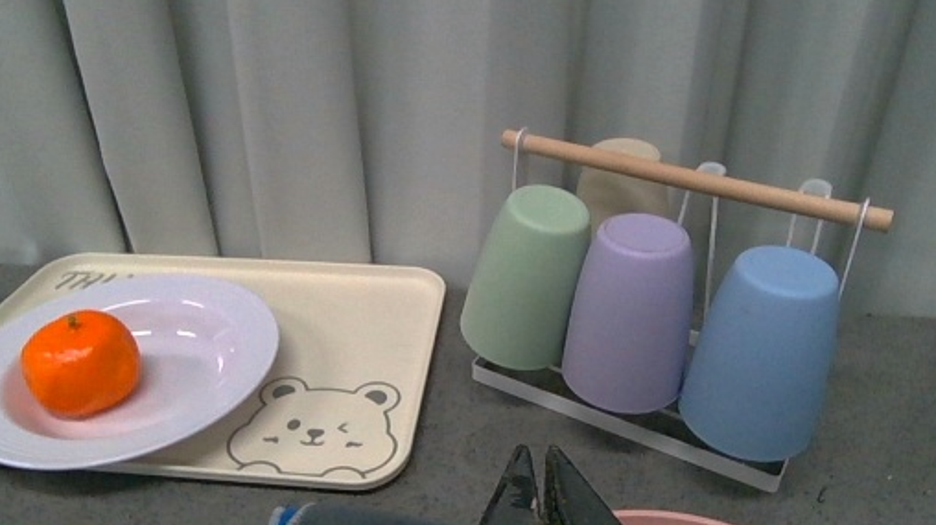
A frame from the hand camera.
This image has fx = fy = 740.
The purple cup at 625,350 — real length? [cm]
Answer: 12.0 cm.
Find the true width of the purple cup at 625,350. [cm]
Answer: 6.8 cm.
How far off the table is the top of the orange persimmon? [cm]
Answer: 6.8 cm.
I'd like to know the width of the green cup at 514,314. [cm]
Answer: 6.7 cm.
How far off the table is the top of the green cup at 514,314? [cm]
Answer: 16.3 cm.
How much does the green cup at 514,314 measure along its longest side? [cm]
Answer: 12.1 cm.
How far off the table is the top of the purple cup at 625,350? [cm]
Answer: 16.4 cm.
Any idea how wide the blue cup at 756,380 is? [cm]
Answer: 6.9 cm.
